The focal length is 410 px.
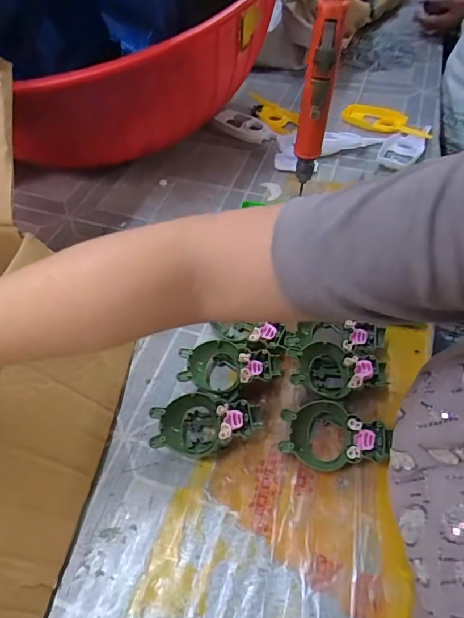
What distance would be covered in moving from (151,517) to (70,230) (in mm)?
412

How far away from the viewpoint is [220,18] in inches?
17.65

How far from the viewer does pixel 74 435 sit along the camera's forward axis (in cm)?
37.1

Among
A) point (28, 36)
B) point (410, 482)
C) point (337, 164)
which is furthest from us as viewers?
point (337, 164)

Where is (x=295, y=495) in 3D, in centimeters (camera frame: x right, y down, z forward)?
(5.7, 16.7, 37.0)

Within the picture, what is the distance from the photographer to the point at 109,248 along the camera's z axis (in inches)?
9.22

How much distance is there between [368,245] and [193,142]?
1.924 ft

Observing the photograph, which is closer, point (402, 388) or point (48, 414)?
point (48, 414)

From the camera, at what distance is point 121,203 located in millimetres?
622

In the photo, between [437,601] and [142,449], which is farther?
[142,449]

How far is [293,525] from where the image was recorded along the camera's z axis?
1.167 feet

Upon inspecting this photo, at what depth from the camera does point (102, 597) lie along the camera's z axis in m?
0.328

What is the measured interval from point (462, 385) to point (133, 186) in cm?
55.7

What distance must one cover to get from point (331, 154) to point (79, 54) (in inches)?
15.60

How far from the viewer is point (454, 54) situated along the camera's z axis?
82.4cm

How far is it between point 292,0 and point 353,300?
814 mm

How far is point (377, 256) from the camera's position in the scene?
0.201m

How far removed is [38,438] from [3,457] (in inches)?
1.17

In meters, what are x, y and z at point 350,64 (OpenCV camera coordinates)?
(0.254, -0.524, 0.885)

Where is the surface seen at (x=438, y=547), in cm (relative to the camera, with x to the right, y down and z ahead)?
(11.2, 13.0, 22.5)

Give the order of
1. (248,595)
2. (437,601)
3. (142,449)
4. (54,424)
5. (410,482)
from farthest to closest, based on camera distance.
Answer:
(142,449), (54,424), (248,595), (410,482), (437,601)

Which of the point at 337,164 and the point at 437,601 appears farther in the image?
the point at 337,164

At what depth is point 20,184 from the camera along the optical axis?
0.651m
